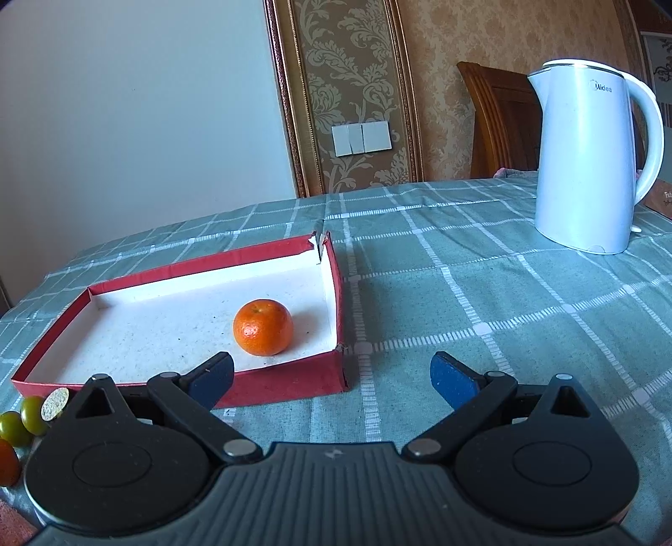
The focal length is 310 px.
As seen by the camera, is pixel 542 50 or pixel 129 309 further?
pixel 542 50

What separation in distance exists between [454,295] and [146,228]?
36.17 inches

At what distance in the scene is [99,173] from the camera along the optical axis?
734 millimetres

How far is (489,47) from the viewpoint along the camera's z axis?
0.860m

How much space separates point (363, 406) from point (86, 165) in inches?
41.21

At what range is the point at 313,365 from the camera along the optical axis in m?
0.172

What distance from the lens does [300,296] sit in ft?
0.962

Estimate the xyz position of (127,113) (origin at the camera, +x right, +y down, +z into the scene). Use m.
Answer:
(-0.611, -0.498, 0.689)

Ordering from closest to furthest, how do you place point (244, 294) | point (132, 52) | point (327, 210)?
point (244, 294) → point (327, 210) → point (132, 52)

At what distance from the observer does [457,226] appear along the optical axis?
40.2 centimetres

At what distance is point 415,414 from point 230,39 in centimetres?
97.5

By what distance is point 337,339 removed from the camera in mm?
181

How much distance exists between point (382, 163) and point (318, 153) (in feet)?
0.656

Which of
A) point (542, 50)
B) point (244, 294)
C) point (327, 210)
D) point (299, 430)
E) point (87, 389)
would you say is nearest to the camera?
point (87, 389)

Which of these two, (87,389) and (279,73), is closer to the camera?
(87,389)

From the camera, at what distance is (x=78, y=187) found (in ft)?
2.380

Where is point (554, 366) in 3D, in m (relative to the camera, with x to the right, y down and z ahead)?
(0.149, 0.058, 0.167)

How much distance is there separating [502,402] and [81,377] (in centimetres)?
32.7

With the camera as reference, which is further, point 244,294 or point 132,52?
point 132,52

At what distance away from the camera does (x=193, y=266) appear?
1.105 feet

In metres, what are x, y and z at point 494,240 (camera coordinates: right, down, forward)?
(0.200, -0.050, 0.349)

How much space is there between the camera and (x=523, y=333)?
7.94 inches

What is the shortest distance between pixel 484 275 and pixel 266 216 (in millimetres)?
411
